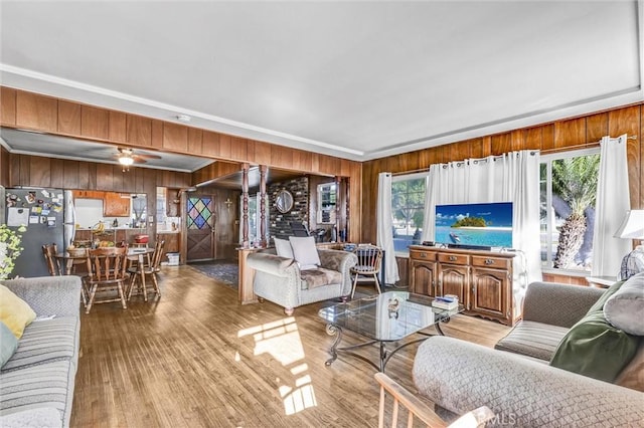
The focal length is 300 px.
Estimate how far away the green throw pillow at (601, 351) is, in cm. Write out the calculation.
Endpoints: (602, 312), (565, 370)
Actual size ≈ 24.5 cm
Size in the image = sqrt((602 - 565)^2 + (370 - 312)^2) = 69 px
Depth = focal length * actual size / size in the image = 300 * 24.5 / 69 = 106.5 cm
